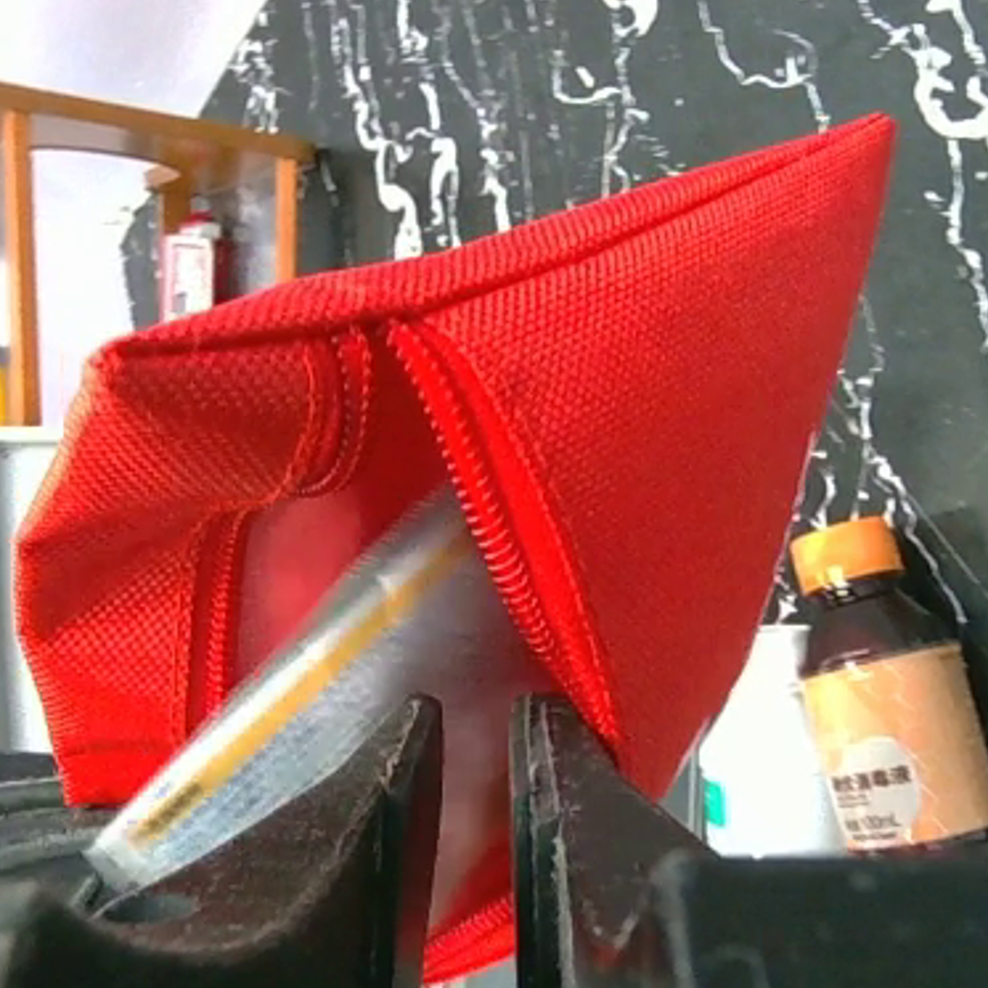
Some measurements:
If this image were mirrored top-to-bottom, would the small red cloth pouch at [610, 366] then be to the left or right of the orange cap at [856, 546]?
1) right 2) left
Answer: 2
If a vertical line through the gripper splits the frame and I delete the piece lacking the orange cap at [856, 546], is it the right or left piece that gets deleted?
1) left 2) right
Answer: 1
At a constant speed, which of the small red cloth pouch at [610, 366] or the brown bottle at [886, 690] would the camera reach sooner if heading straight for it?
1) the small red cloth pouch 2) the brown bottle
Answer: 1
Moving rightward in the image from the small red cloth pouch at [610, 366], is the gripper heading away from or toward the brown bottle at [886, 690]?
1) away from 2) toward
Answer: 2
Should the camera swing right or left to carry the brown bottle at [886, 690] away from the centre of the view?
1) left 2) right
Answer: 1
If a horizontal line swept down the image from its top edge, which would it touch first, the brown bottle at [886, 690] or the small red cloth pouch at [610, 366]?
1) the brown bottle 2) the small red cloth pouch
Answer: 2
